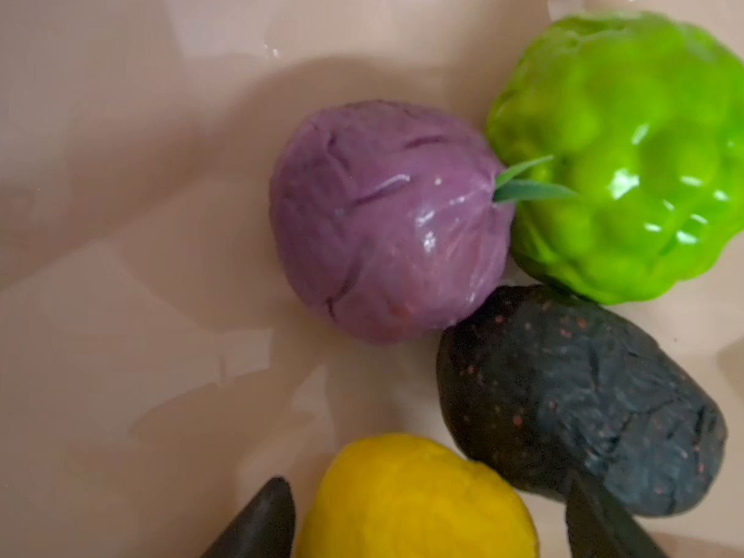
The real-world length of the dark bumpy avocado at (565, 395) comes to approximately 7.9 cm.
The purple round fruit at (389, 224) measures 4.7 cm across.
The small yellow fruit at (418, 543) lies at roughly 7.4 cm from the camera.
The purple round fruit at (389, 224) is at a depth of 8.0 cm.
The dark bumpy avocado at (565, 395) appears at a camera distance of 9.7 cm.
